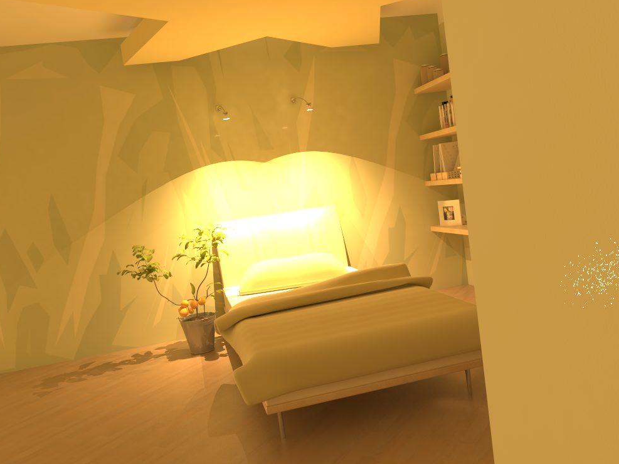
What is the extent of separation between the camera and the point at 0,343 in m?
4.18

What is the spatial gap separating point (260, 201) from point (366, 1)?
1797 mm

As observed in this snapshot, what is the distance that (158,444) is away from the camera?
101 inches

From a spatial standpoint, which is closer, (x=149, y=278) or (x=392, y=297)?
(x=392, y=297)

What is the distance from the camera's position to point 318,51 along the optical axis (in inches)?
182

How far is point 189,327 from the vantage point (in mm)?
3923

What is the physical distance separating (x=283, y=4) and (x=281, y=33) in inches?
23.9

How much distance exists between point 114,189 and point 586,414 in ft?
13.6

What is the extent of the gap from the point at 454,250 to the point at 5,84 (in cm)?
386

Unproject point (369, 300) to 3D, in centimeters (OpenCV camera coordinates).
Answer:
(33, 37, 302)

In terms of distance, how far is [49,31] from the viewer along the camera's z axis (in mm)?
3890

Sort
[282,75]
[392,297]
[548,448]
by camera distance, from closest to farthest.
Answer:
[548,448] → [392,297] → [282,75]

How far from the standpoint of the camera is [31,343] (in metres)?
4.23

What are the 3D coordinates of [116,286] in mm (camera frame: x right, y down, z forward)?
(-1512, 430, 4346)

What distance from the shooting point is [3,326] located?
13.7 ft

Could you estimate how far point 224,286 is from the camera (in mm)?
4328

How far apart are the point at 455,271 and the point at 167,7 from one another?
3268 millimetres

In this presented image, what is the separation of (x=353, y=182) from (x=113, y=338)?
232 centimetres

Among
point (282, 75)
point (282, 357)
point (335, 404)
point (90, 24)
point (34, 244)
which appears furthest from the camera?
point (282, 75)

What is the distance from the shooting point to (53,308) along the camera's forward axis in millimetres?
4248

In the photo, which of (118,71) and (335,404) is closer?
(335,404)

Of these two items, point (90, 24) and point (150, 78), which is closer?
point (90, 24)

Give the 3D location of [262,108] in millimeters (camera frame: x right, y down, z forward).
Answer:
(-383, -1003, 4530)
